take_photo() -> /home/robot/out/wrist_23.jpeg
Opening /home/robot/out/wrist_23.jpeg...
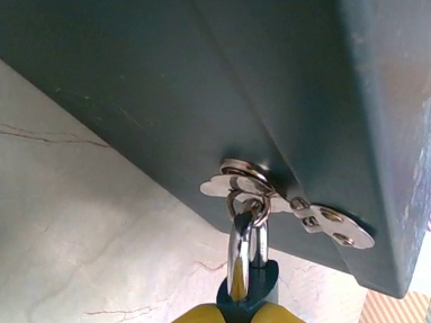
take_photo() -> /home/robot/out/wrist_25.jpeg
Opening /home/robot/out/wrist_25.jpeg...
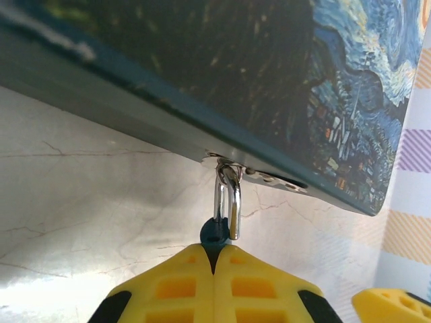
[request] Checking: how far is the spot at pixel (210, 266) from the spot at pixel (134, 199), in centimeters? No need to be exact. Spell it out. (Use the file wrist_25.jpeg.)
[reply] six centimetres
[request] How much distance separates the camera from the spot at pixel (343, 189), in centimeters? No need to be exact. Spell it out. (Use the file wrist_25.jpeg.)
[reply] nine centimetres
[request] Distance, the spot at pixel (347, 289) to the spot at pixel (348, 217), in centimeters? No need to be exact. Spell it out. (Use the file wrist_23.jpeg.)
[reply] thirty-nine centimetres
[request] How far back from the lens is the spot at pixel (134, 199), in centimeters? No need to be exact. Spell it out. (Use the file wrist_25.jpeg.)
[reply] twelve centimetres
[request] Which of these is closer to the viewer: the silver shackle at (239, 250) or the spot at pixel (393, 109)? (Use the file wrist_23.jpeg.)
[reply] the spot at pixel (393, 109)
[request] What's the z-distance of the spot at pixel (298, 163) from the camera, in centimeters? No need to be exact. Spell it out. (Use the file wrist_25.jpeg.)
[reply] seven centimetres
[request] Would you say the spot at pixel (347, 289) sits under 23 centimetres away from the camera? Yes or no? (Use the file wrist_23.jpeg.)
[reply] no
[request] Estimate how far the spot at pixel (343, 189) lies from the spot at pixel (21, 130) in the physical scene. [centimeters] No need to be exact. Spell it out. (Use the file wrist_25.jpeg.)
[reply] eleven centimetres
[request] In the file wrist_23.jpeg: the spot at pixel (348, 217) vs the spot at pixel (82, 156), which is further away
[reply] the spot at pixel (82, 156)
